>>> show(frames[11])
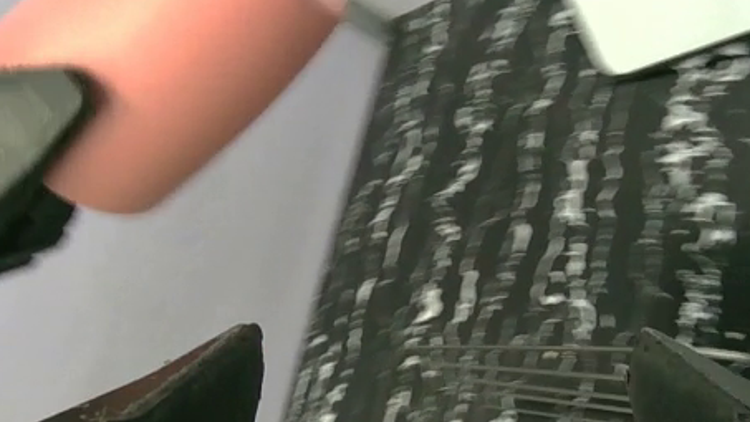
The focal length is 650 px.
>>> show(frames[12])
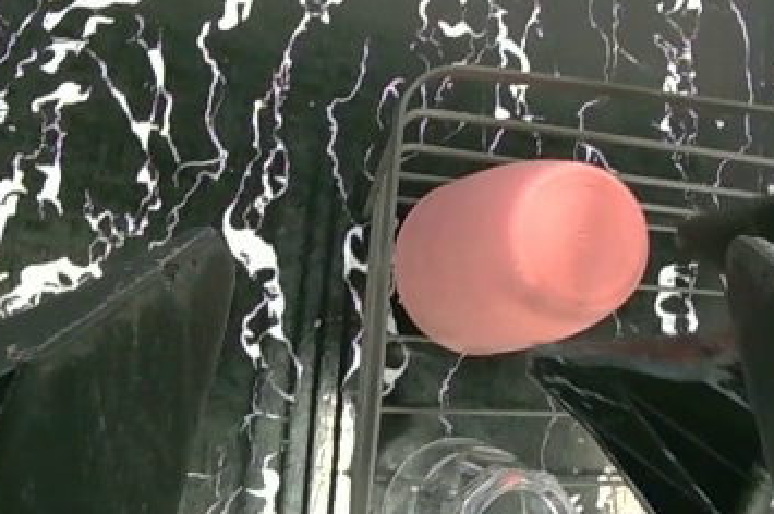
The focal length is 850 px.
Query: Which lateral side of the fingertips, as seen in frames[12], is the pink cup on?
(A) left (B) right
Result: (B)
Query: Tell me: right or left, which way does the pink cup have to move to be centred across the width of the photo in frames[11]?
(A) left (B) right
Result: (B)
